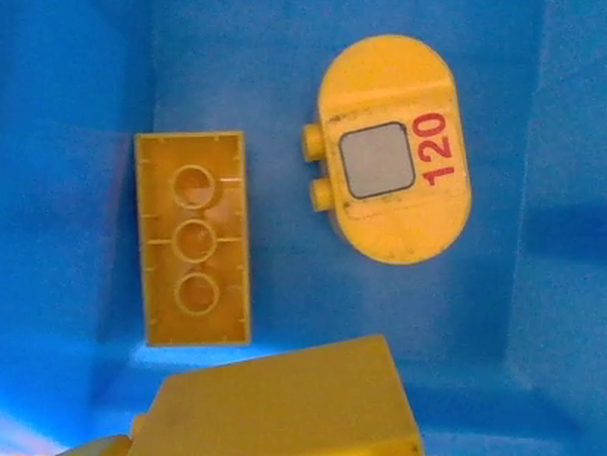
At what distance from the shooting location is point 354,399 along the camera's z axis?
7.5 cm

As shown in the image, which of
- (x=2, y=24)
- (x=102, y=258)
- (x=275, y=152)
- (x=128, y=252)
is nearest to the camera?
(x=2, y=24)

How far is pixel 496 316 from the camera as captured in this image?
196 mm

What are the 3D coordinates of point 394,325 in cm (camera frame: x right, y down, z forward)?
(3.1, 3.3, 19.6)

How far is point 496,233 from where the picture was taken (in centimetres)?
19.5

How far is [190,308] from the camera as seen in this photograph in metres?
0.172

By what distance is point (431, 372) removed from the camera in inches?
7.54

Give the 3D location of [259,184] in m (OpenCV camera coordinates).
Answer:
(-0.015, -0.014, 0.193)

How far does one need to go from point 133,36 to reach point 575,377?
0.155 meters

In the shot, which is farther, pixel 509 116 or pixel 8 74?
pixel 509 116

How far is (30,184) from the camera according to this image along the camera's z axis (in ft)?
0.348

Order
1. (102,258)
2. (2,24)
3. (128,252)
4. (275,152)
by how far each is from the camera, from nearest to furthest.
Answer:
(2,24) < (102,258) < (128,252) < (275,152)

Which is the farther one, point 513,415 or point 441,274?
point 441,274

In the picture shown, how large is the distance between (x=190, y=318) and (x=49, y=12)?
9.3 cm

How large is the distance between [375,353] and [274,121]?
12.0cm

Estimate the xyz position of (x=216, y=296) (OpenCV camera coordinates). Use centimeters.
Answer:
(-2.6, 2.0, 17.0)

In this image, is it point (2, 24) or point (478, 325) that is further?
point (478, 325)

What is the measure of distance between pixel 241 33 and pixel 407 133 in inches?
2.66

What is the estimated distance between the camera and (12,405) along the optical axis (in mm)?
101

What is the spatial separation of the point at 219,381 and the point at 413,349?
0.406 feet

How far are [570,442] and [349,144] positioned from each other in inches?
3.82

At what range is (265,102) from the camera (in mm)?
192

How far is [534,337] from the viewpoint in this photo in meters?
0.180
